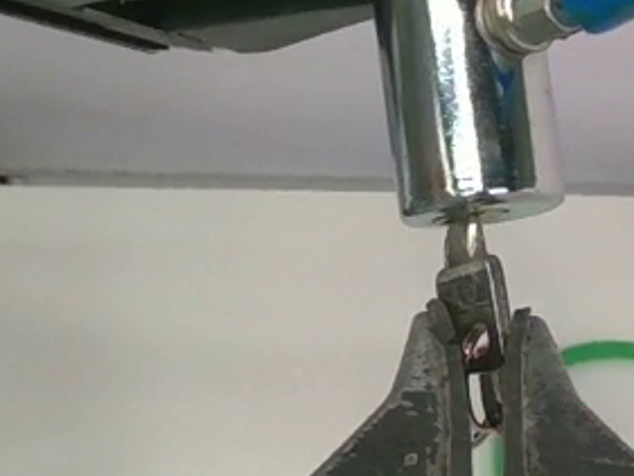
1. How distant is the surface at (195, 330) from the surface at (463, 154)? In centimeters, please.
51.8 centimeters.
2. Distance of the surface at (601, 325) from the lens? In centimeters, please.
72.6 centimeters.
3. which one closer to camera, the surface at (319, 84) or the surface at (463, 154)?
The surface at (463, 154).
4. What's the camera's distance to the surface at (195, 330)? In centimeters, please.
63.6 centimeters.
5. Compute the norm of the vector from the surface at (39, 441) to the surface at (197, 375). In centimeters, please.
9.6 centimeters.
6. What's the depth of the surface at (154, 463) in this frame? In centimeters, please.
56.3 centimeters.
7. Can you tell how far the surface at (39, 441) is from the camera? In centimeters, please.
55.8 centimeters.
